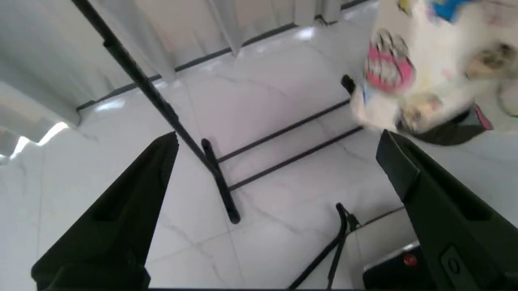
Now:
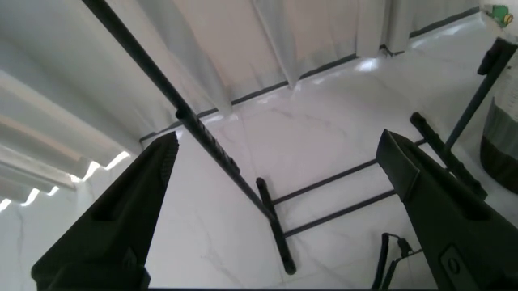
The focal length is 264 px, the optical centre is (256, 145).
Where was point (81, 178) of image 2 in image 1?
[8, 155]
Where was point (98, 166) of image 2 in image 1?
[28, 142]
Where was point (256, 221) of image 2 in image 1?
[203, 180]
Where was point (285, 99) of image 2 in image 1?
[229, 65]
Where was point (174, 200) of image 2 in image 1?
[118, 167]
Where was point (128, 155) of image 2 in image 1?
[66, 127]
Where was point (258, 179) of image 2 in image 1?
[203, 140]
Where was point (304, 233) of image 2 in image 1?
[247, 185]
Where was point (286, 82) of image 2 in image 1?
[230, 49]
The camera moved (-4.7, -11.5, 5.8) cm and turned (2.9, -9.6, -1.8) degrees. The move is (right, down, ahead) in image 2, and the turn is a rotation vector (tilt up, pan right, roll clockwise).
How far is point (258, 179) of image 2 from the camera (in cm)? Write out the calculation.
Match in image 1: (203, 140)
Lens distortion: small
With the camera's turn undone = (203, 140) rotated by (-2.9, 9.6, 1.8) degrees = (248, 152)
Parallax in y = 152 - 179 = -27 px
Pixels from centre = 152 - 145 = 7 px
Depth = (focal length * move down - pixels from centre * move ahead) / parallax = (264 * (-11.5) - 7 * 5.8) / (-27) = (-3036 - 40.6) / (-27) = -3076.6 / (-27) = 113.9 cm
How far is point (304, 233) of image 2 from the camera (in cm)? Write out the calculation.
Match in image 1: (247, 185)
Lens distortion: small
With the camera's turn undone = (247, 185) rotated by (-2.9, 9.6, 1.8) degrees = (290, 200)
Parallax in y = 200 - 233 = -33 px
Pixels from centre = 200 - 145 = 55 px
Depth = (focal length * move down - pixels from centre * move ahead) / parallax = (264 * (-11.5) - 55 * 5.8) / (-33) = (-3036 - 319) / (-33) = -3355 / (-33) = 101.7 cm
